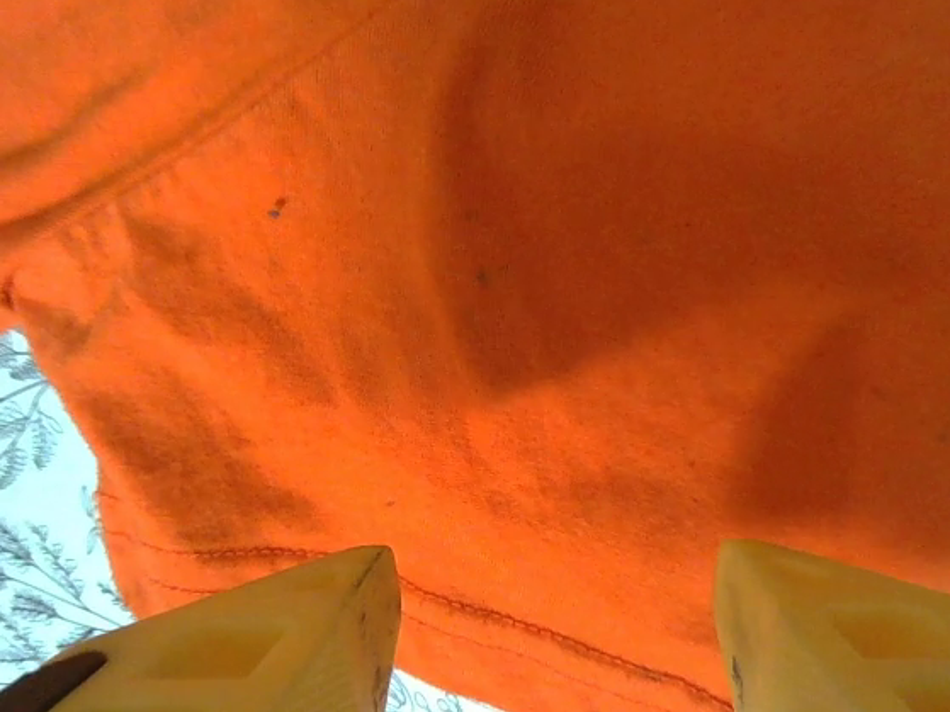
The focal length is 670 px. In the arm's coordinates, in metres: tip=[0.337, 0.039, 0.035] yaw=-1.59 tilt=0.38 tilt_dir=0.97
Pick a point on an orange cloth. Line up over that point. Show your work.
Orange cloth: at (546, 254)
Going straight down, the gripper lands at: (592, 506)
Error right in the picture ~ -0.007 m
Error up in the picture ~ 0.042 m
Picture right, in the arm's axes = (cos(yaw), sin(yaw)) = (cos(-1.59), sin(-1.59)) = (-0.019, -1.000)
Picture up, in the arm's axes = (-sin(yaw), cos(yaw)) = (1.000, -0.019)
Move = error right * picture right + error up * picture up = -0.007 * (-0.019, -1.000) + 0.042 * (1.000, -0.019) = (0.042, 0.006) m
New position = tip + move = (0.337, 0.039) + (0.042, 0.006) = (0.379, 0.045) m
Distance to move = sqrt(0.042**2 + 0.006**2) = 0.042 m
Already lined up (within 0.02 m)? 0.042 >= 0.02, so no
